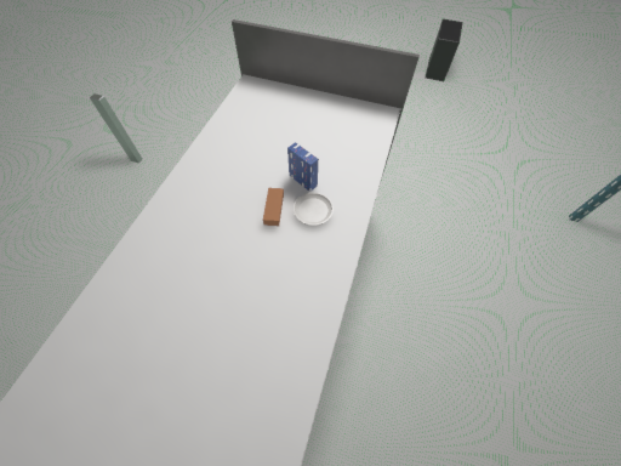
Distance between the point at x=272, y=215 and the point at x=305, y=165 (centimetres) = 20.1
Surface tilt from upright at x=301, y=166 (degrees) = 1
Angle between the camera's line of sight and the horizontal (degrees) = 59
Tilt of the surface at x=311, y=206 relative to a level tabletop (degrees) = 0
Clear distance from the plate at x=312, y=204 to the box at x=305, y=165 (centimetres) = 1.3
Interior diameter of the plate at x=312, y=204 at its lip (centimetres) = 13.0
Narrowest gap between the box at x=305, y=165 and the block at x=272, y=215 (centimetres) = 7.5
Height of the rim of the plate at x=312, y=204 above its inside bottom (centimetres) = 1.2
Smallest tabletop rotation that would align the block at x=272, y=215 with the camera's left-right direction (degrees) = 86
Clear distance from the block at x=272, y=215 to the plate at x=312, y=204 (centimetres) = 4.2
